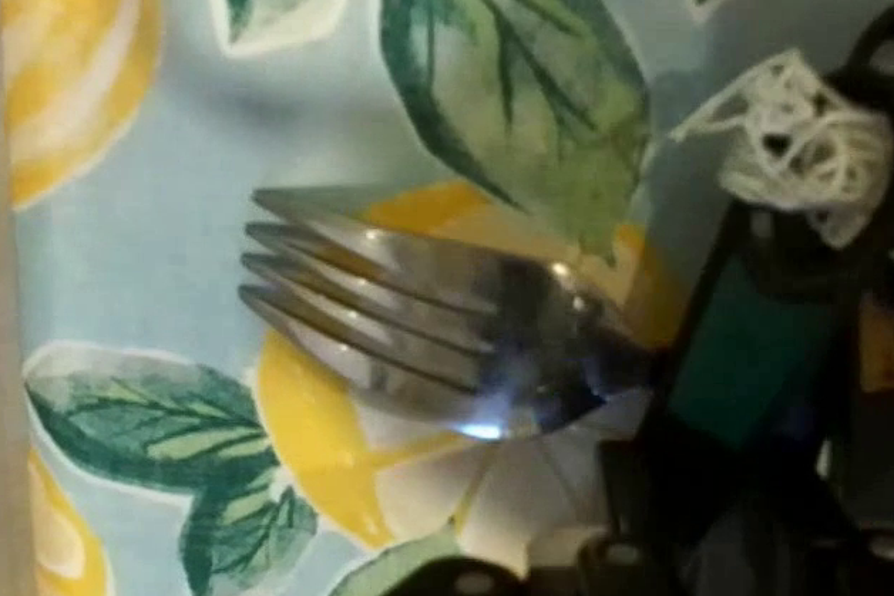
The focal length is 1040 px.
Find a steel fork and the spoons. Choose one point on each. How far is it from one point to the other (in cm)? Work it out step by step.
Steel fork: pixel (436, 310), depth ~ 16.3 cm
Spoons: pixel (752, 350), depth ~ 15.0 cm
Difference across the image ~ 4.7 cm
Depth difference = 16.3 - 15.0 = 1.3 cm
Distance = sqrt(difference across the image**2 + depth difference**2) = sqrt(4.7**2 + 1.3**2) = 4.9 cm
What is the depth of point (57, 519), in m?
0.19
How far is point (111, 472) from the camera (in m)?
0.18
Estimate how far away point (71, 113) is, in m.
0.16
